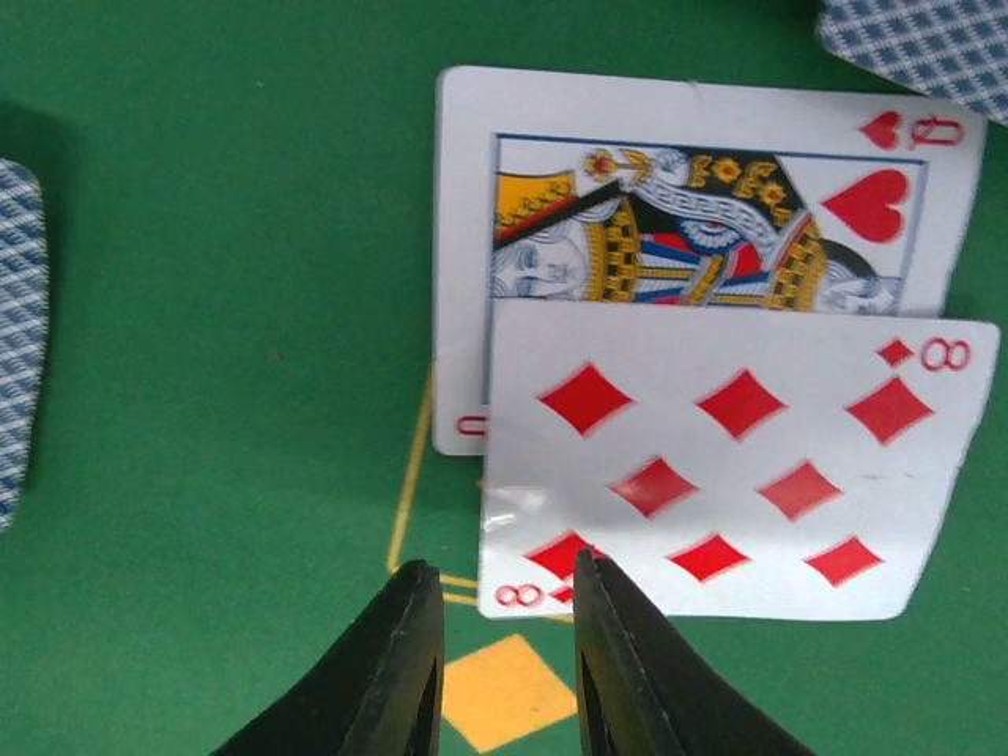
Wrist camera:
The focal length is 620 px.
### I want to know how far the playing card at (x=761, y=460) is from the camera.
10.8 cm.

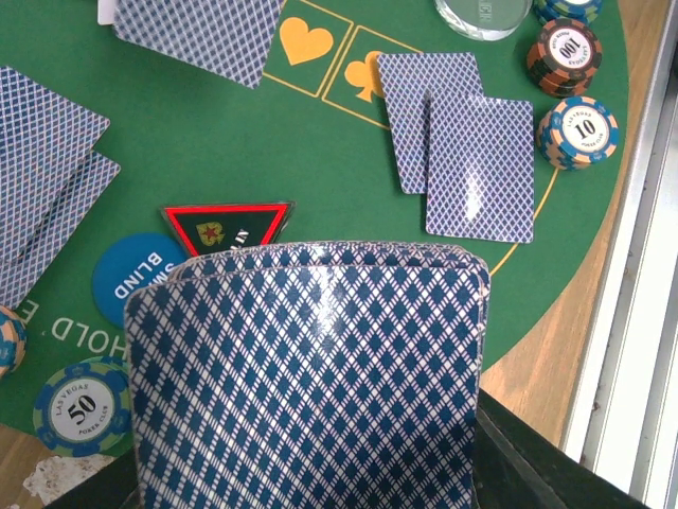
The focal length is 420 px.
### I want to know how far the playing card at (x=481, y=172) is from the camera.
23.0 cm.

